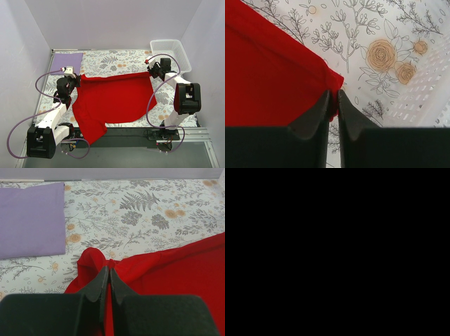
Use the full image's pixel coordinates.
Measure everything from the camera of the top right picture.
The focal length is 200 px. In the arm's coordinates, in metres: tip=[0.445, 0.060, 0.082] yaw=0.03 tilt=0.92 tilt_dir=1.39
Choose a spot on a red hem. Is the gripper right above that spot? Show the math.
Red hem: pixel (251, 46)
Where the gripper would land: (319, 88)
Gap right in the image ~ -0.069 m
Gap up in the image ~ 0.042 m
Image right, in the arm's axes = (cos(yaw), sin(yaw)) = (cos(0.03), sin(0.03)) = (1.000, 0.030)
Image up, in the arm's axes = (-sin(yaw), cos(yaw)) = (-0.030, 1.000)
Move = gap right * image right + gap up * image up = -0.069 * (1.000, 0.030) + 0.042 * (-0.030, 1.000) = (-0.070, 0.040) m
New position = tip + move = (0.445, 0.060) + (-0.070, 0.040) = (0.375, 0.100) m
Distance to move = sqrt((-0.070)**2 + 0.040**2) = 0.081 m
Lined up (within 0.02 m)? 0.081 >= 0.02, so no
